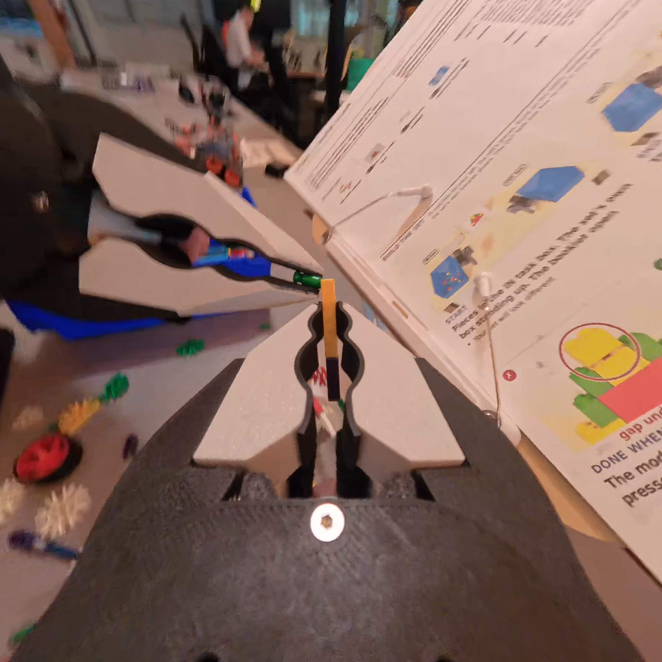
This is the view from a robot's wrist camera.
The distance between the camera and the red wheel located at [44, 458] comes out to 26 cm.
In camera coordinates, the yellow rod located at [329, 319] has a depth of 13 cm.
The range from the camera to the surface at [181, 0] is 447 cm.
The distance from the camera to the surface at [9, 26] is 338 cm.
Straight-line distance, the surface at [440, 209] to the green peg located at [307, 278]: 14 cm.
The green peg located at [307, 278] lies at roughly 13 cm from the camera.
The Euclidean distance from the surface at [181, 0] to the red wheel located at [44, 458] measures 720 cm.
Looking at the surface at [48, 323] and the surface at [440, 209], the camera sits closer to the surface at [440, 209].
